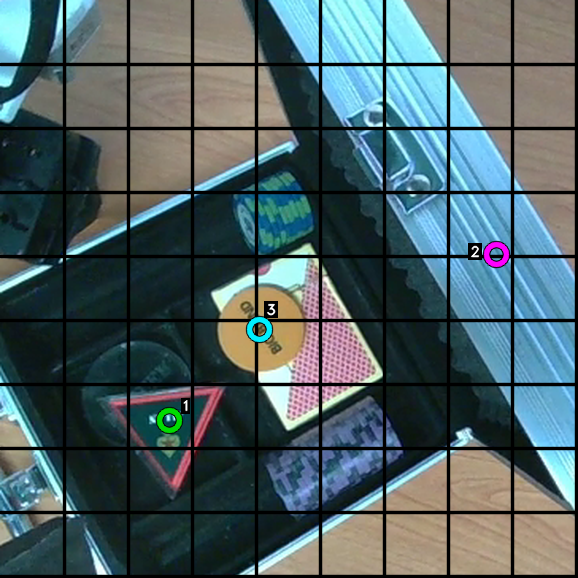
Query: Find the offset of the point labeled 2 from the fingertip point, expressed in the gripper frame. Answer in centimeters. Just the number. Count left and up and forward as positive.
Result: [-2.7, 2.1, 7.7]
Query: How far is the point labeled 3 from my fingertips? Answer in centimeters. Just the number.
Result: 26.9
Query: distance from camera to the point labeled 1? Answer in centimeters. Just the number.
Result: 34.9
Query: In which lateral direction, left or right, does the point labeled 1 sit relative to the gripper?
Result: left
